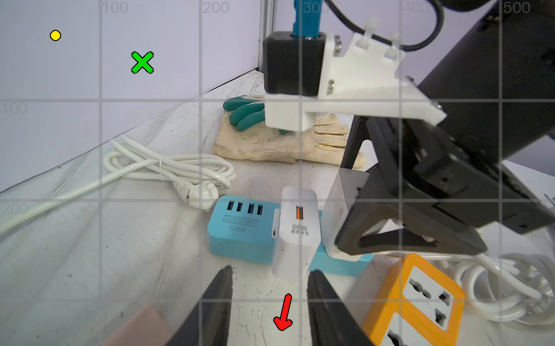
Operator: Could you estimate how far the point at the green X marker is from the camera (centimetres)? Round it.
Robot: 30
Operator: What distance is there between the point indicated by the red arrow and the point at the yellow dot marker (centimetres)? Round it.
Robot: 36
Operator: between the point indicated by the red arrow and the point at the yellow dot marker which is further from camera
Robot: point at the yellow dot marker
